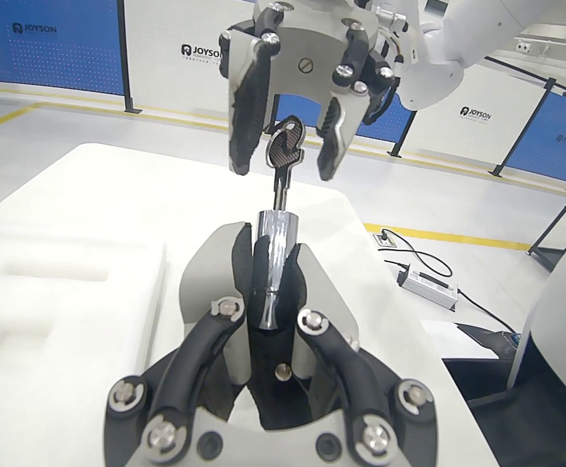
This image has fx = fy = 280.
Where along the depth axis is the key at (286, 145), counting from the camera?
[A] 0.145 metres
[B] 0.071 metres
A

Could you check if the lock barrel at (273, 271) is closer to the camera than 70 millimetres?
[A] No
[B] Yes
A

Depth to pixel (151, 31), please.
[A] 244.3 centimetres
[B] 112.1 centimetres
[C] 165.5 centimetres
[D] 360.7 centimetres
A

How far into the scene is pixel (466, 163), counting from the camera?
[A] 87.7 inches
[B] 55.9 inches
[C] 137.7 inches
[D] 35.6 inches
C

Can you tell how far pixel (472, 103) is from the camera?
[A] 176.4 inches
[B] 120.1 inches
B

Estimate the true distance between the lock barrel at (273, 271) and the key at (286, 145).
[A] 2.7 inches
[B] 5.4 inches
A

